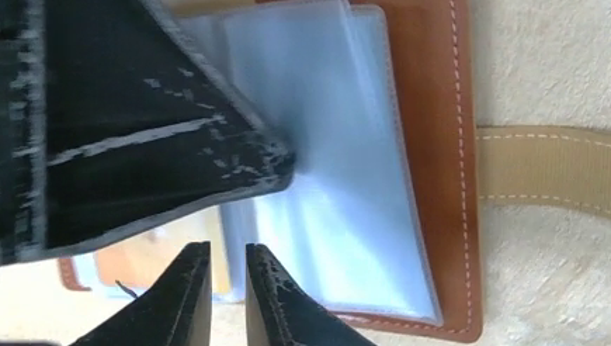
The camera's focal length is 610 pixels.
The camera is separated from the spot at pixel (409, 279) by 0.18 meters.
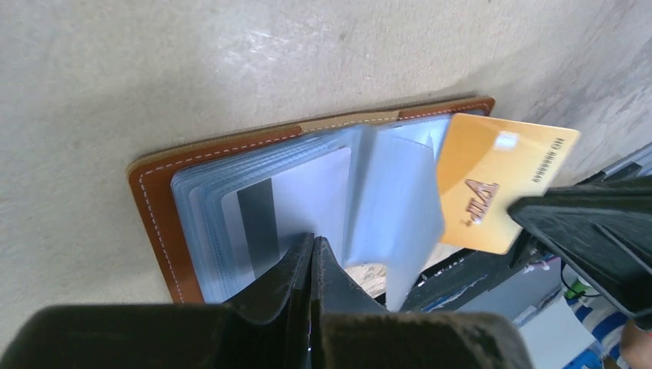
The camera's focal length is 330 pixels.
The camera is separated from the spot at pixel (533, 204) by 0.16 meters.
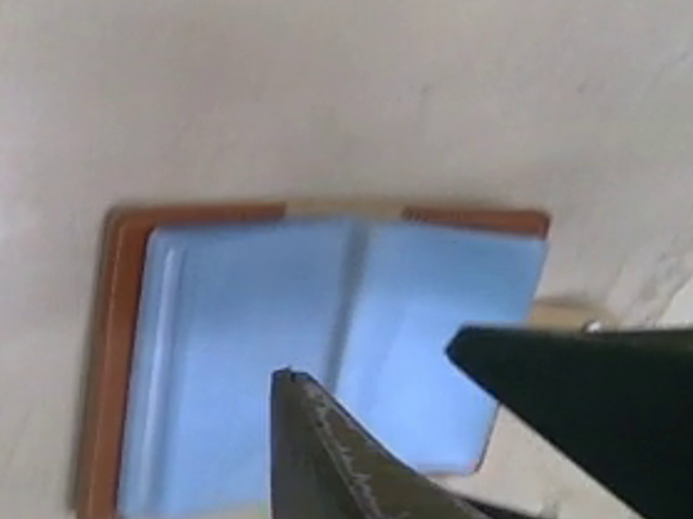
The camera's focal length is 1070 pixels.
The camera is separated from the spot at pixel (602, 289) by 0.43 meters.
